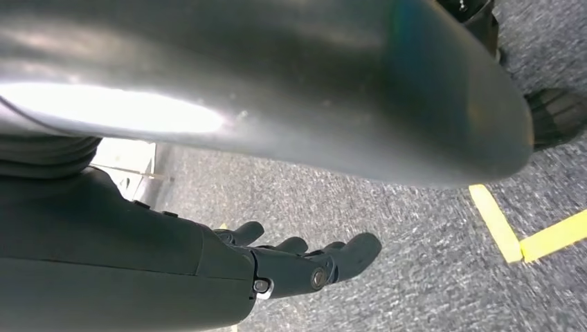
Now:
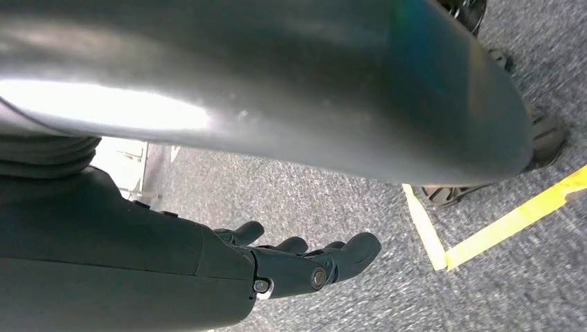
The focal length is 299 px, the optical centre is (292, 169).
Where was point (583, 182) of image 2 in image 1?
out of view
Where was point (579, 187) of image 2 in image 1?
out of view
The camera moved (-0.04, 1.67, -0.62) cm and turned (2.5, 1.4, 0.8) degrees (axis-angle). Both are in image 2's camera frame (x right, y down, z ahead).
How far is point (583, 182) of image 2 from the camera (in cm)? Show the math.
Match in image 1: out of view, so can't triangulate
Estimated depth ≈ 33.8 cm
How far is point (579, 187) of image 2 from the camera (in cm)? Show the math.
Match in image 1: out of view, so can't triangulate
Estimated depth ≈ 33.9 cm
